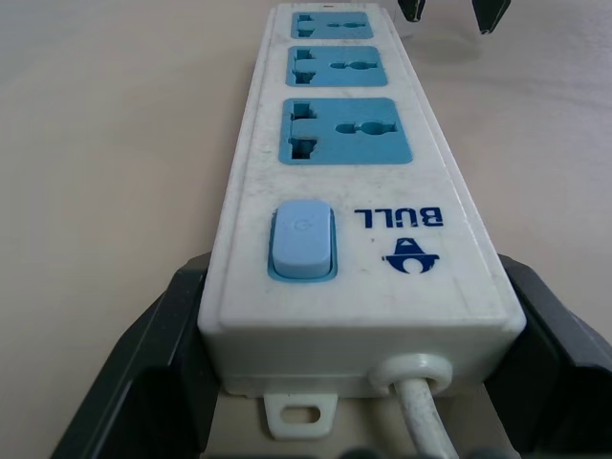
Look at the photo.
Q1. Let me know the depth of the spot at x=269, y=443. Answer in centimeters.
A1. Approximately 8cm

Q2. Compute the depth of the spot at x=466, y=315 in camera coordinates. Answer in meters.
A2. Approximately 0.06m

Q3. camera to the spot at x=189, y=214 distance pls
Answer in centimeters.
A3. Approximately 13cm

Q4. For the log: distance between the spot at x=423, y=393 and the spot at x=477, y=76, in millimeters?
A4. Approximately 186mm

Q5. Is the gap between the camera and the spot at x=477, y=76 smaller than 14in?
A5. Yes

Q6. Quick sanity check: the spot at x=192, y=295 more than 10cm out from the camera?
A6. No

